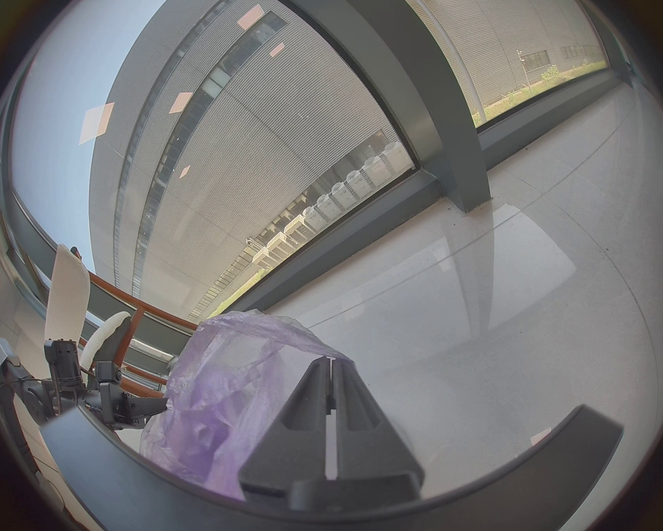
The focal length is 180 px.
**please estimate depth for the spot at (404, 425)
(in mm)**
190mm.

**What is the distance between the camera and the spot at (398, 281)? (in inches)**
12.8in.

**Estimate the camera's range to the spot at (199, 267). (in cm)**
59.7cm.

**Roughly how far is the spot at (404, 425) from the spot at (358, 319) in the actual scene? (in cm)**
19.6cm.

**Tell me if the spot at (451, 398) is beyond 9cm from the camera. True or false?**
True.

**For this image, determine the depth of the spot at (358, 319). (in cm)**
34.1cm.

